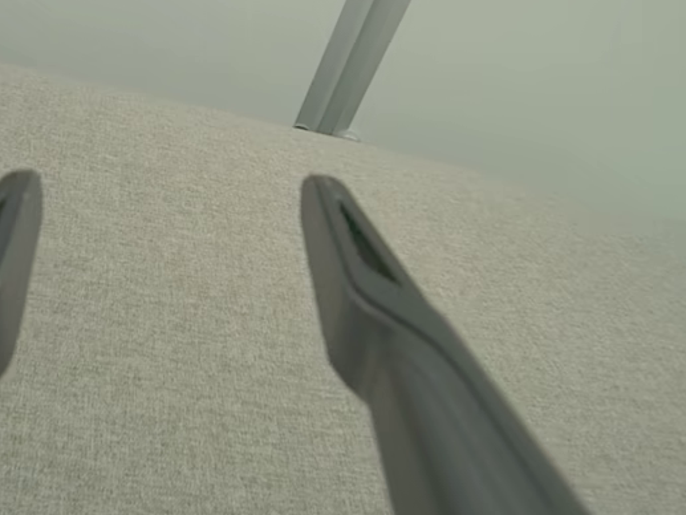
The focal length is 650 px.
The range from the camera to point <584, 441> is 33.0 cm.
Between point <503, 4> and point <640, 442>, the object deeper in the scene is point <503, 4>.
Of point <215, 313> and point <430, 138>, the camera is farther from point <430, 138>.
